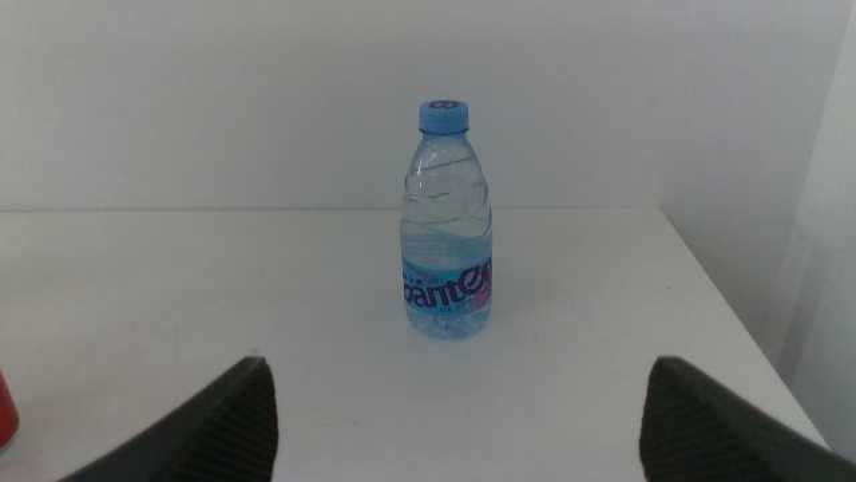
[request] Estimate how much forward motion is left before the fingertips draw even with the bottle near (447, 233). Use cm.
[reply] 28.2 cm
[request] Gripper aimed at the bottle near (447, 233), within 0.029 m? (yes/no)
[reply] no
